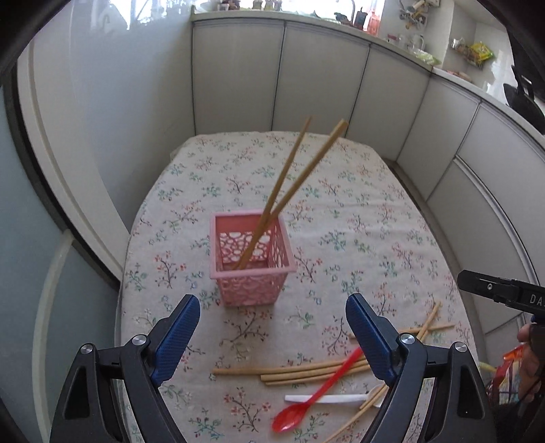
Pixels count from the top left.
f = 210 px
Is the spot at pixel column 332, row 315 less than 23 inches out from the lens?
yes
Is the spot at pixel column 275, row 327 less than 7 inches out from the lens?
no
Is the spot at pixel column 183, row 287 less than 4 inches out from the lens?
no
